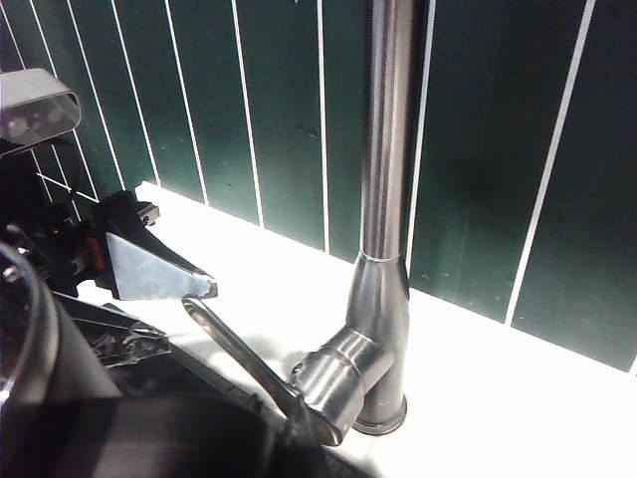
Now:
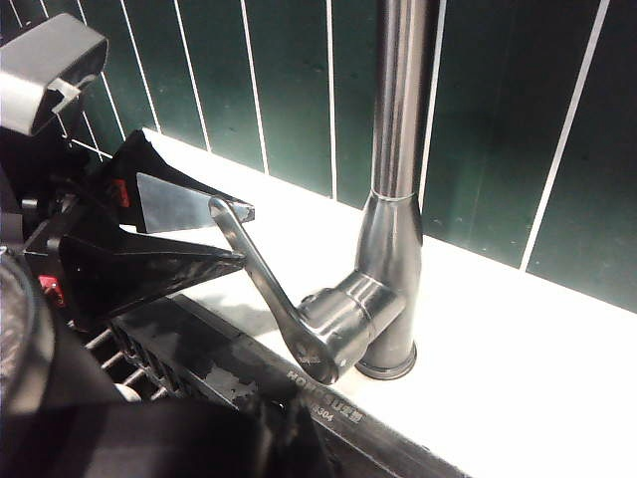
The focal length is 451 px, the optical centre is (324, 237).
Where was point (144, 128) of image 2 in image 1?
[144, 182]
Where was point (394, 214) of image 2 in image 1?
[382, 274]
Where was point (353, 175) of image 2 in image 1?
[345, 231]
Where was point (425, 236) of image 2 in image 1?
[414, 291]
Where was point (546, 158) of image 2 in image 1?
[524, 221]
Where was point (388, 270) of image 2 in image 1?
[377, 326]
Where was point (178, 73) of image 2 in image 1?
[179, 132]
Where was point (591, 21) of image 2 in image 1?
[559, 100]
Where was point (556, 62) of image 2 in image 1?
[529, 135]
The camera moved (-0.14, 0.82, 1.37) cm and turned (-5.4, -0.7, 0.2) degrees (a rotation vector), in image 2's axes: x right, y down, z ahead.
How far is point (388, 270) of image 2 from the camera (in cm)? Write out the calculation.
Match in image 1: (377, 326)
Lens distortion: small
With the camera's turn undone = (377, 326) rotated by (5.4, 0.7, -0.2) degrees = (382, 282)
Parallax in y = 282 - 270 = 12 px
Pixels from centre = 282 - 237 = 45 px
Depth = (focal length * move down - pixels from centre * move ahead) / parallax = (451 * 0.82 - 45 * 1.37) / 12 = (369.82 - 61.65) / 12 = 308.17 / 12 = 25.7 cm
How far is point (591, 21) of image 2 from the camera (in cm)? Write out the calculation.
Match in image 1: (559, 100)
Lens distortion: small
With the camera's turn undone = (559, 100) rotated by (5.4, 0.7, -0.2) degrees = (574, 50)
Parallax in y = 50 - 21 = 29 px
Pixels from centre = 50 - 237 = -187 px
Depth = (focal length * move down - pixels from centre * move ahead) / parallax = (451 * 0.82 - (-187) * 1.37) / 29 = (369.82 - (-256.19)) / 29 = 626.01 / 29 = 21.6 cm
